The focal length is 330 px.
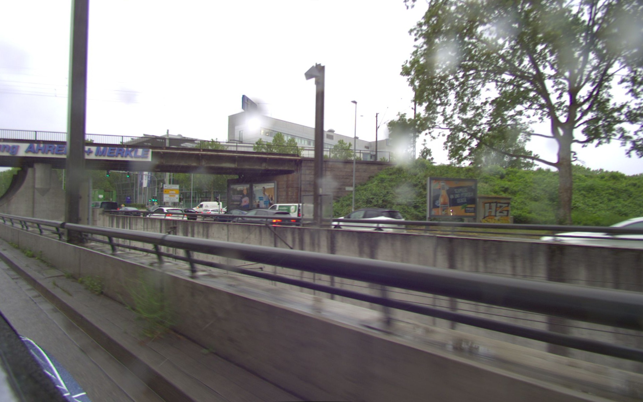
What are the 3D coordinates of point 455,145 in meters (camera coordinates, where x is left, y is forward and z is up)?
(-9.21, 22.13, 3.49)

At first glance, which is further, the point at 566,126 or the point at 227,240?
the point at 566,126

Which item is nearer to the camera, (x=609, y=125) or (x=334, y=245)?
(x=334, y=245)

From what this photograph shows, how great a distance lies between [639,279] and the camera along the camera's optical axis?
6.81 m

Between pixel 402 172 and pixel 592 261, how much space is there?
2617cm

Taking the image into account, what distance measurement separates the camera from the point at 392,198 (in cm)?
2855

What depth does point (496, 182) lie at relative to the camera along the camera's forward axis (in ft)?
110

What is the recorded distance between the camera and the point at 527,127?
1972cm

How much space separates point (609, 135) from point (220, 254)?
83.9 feet

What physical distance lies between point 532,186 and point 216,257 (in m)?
31.5

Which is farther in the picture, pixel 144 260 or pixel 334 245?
pixel 144 260

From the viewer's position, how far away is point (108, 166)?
102 feet

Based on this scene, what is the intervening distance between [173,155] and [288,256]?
70.8 feet

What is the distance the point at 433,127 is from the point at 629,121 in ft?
35.5

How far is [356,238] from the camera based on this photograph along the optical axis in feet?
37.4

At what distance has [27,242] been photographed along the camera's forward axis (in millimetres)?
9443

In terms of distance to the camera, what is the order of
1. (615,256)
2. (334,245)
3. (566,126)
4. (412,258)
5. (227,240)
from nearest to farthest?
(615,256) → (412,258) → (334,245) → (227,240) → (566,126)

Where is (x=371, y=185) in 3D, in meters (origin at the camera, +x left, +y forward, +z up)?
(-5.40, 32.63, 1.38)

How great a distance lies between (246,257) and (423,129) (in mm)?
13485

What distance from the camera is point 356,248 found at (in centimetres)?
1137

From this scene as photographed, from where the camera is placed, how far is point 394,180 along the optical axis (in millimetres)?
31614

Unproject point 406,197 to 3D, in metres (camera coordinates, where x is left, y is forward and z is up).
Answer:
(-7.64, 28.50, 0.22)

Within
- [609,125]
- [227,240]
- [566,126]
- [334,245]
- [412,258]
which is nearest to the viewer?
[412,258]
